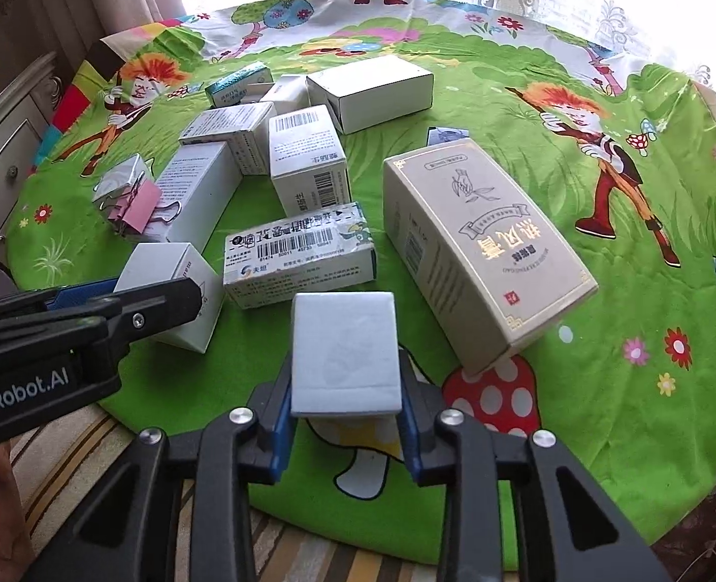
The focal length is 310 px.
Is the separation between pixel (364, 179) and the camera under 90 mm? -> Nope.
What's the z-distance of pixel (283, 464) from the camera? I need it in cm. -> 7.3 cm.
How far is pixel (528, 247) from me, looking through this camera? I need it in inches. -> Depth: 4.1 in.
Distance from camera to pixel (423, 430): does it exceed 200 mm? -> Nope.
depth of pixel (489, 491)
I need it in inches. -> 2.0 in from the camera.
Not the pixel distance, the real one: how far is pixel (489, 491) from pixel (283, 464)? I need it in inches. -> Approximately 2.1 in.
